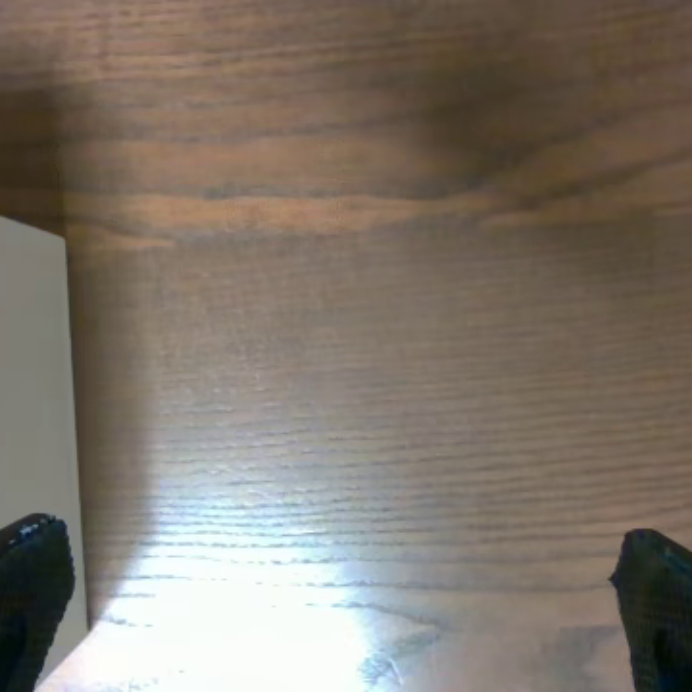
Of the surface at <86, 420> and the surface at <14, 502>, the surface at <14, 502> is higher.
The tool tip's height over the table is 18.5 cm.
